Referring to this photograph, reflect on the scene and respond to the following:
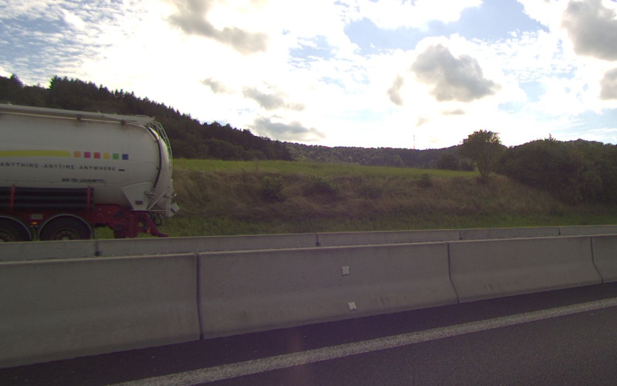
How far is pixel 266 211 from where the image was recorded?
25754 mm

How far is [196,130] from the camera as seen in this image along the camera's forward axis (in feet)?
46.5

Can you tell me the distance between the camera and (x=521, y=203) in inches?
1396

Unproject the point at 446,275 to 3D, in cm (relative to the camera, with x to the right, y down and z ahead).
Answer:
(198, 114, 651)

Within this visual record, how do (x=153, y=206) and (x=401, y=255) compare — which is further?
(x=153, y=206)

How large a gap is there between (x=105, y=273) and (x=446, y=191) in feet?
103

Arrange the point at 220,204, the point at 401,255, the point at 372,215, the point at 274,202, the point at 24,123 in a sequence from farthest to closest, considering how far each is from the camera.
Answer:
1. the point at 372,215
2. the point at 274,202
3. the point at 220,204
4. the point at 24,123
5. the point at 401,255

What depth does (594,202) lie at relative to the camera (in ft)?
134

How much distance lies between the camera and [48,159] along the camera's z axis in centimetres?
1211

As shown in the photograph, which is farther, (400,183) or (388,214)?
(400,183)

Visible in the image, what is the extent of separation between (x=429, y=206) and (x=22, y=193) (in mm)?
24379

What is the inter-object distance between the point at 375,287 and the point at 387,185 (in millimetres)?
25874

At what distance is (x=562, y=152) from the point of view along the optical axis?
137 ft

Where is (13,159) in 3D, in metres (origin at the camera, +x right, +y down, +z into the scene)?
(-7.00, -0.76, 11.89)

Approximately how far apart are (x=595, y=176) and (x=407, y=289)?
41542 millimetres

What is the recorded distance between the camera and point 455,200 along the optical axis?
108 ft

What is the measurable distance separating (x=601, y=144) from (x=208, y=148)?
46.9 metres

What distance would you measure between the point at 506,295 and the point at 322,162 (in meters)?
30.7

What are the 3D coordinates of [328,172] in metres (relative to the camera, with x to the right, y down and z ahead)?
(1.36, -1.31, 31.62)

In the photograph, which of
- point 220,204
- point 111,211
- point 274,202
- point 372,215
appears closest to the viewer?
point 111,211

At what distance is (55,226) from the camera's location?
12201 millimetres

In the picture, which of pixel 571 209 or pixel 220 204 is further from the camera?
pixel 571 209

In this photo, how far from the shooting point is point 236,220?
962 inches
